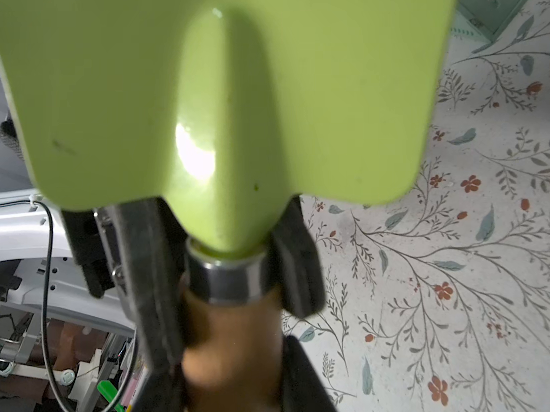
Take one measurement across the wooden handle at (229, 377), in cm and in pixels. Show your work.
Physical size ≈ 2.1 cm
Edge pixels: (184, 377), (281, 377)
Size in pixels = 281 − 184 = 97 px
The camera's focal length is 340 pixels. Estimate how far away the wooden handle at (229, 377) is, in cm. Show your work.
Distance from the camera = focal length × physical size ÷ size in pixels = 340 × 2.1 ÷ 97 = 7.4 cm
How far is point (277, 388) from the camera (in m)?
0.074
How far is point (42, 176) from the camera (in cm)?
5.8
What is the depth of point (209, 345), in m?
0.067
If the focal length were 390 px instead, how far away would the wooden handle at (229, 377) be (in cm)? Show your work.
Distance from the camera = focal length × physical size ÷ size in pixels = 390 × 2.1 ÷ 97 = 8.4 cm
